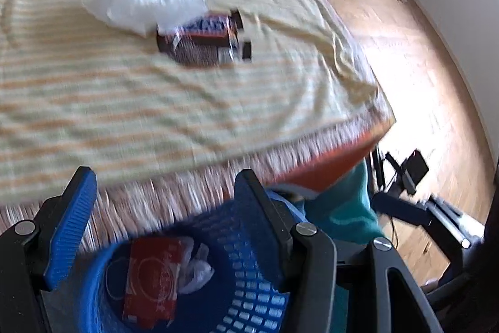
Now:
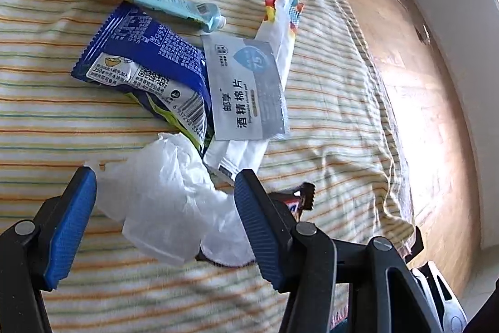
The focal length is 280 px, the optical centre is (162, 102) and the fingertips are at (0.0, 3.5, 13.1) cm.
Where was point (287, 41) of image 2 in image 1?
out of view
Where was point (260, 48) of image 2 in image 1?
out of view
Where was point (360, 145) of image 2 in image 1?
[295, 19]
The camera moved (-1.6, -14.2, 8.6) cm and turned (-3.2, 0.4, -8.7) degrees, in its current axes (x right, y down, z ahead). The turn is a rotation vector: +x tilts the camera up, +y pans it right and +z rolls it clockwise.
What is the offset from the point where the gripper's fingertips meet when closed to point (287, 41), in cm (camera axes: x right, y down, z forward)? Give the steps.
In image 1: out of view, so can't triangulate
Estimated depth ≈ 21.7 cm
Right of the camera ≈ 10.6 cm
Down from the camera ≈ -5.2 cm
Offset = (right, down, depth) − fingertips = (10.6, -5.2, 21.7) − (0.0, 3.5, 13.1) = (10.6, -8.7, 8.6) cm
Would the fingertips close on that exact spot? no
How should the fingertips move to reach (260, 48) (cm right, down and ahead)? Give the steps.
In image 1: out of view, so can't triangulate
Estimated depth ≈ 20.3 cm
Right of the camera ≈ 7.5 cm
Down from the camera ≈ -4.1 cm
Offset = (right, down, depth) − fingertips = (7.5, -4.1, 20.3) − (0.0, 3.5, 13.1) = (7.5, -7.6, 7.2) cm
Would the fingertips close on that exact spot? no
